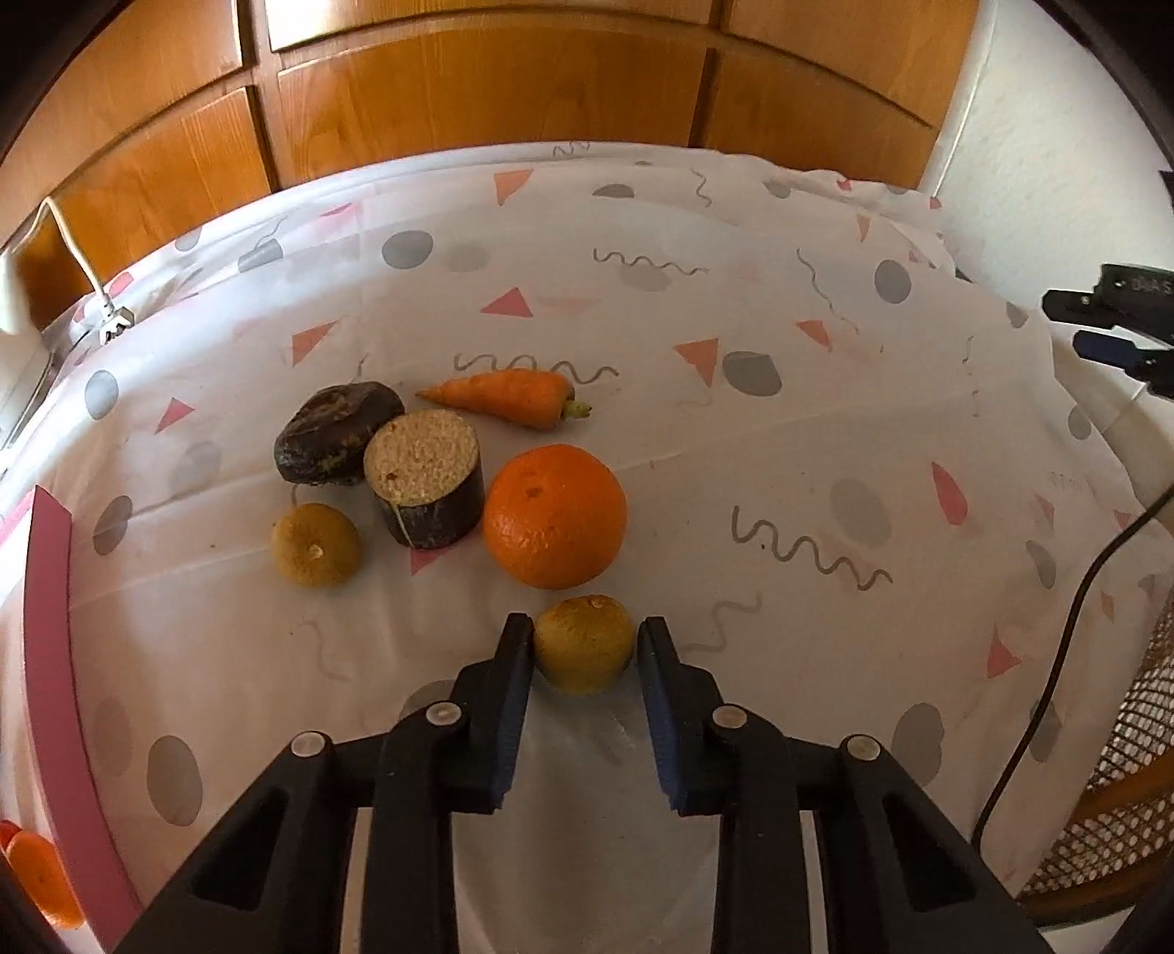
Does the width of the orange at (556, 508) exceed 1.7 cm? Yes
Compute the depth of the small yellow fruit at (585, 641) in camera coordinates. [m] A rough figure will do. I'd say 0.10 m.
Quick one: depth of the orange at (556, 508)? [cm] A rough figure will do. The orange at (556, 508) sits about 11 cm away.
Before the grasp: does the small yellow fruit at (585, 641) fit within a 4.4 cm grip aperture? Yes
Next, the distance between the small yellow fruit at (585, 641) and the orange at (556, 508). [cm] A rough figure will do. Around 3 cm.
